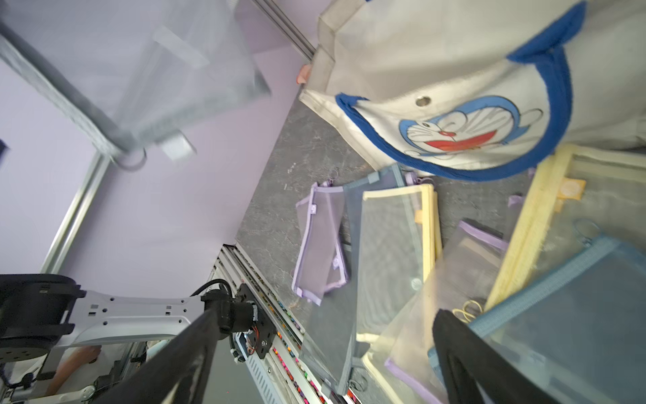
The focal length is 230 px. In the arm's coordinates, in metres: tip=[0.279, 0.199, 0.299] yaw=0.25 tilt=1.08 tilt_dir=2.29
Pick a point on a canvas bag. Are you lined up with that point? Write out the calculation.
Canvas bag: pixel (452, 87)
Spot straight below the gripper: (468, 319)
Gap right in the picture: about 0.063 m (measured parallel to the ground, though from here the point appears left of the landing spot)
Gap up in the picture: about 0.150 m
Picture right, in the arm's axes = (cos(yaw), sin(yaw)) = (cos(0.25), sin(0.25)) = (0.969, 0.247)
Picture up, in the arm's axes = (-sin(yaw), cos(yaw)) = (-0.247, 0.969)
Move = gap right * picture right + gap up * picture up = 0.063 * (0.969, 0.247) + 0.150 * (-0.247, 0.969) = (0.024, 0.161) m
New position = tip + move = (0.279, 0.199) + (0.024, 0.161) = (0.303, 0.360) m
Distance to move = sqrt(0.024^2 + 0.161^2) = 0.163 m
Lined up (within 0.02 m)? 0.163 >= 0.02, so no
